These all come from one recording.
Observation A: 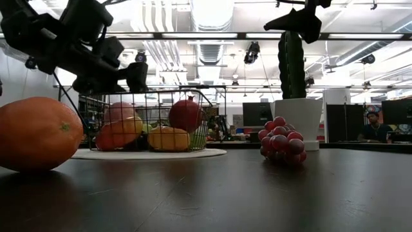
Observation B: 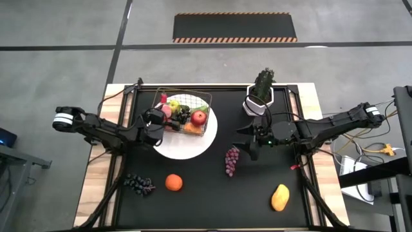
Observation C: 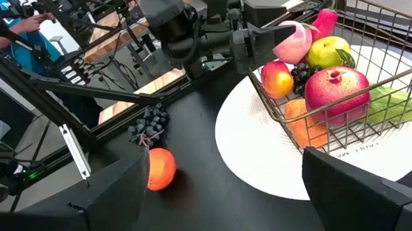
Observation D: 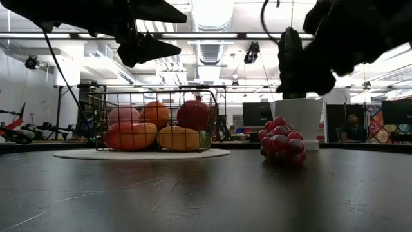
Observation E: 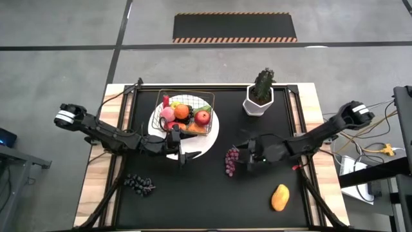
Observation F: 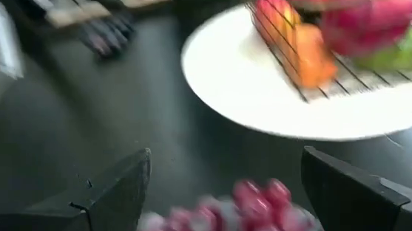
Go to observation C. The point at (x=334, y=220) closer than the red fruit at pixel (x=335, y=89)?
yep
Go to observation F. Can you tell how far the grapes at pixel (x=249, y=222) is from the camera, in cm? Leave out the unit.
14.9
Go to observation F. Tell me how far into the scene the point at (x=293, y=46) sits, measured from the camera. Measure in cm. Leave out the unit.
27.8
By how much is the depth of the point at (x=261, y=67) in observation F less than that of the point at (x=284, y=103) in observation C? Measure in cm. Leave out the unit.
11.5
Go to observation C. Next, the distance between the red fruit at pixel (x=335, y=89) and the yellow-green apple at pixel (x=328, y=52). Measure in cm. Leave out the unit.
16.9
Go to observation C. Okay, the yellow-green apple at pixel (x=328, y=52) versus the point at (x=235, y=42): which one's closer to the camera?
point at (x=235, y=42)
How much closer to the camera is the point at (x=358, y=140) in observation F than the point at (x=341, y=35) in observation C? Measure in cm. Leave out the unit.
30.1
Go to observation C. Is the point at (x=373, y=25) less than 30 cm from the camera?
nope
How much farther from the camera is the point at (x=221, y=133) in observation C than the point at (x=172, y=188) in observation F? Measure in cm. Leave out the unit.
25.1
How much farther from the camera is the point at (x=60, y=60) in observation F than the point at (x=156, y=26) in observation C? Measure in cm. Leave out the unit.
11.4
